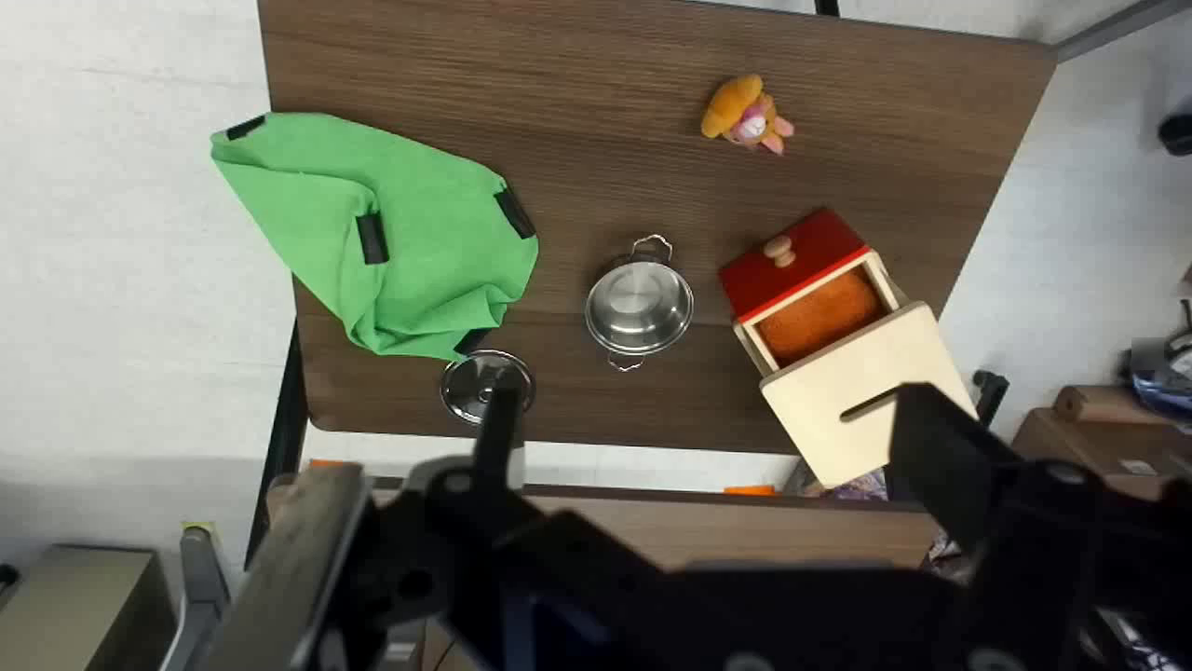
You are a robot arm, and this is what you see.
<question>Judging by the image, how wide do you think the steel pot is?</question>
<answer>That'd be about 9.7 centimeters.</answer>
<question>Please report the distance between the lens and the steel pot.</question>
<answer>About 64.0 centimeters from the camera.</answer>
